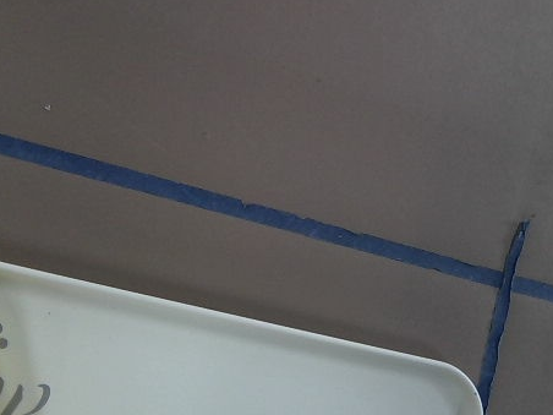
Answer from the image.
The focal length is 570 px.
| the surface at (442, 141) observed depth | 34 cm. |
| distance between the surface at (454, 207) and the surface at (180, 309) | 17 cm. |
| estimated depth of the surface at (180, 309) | 29 cm. |
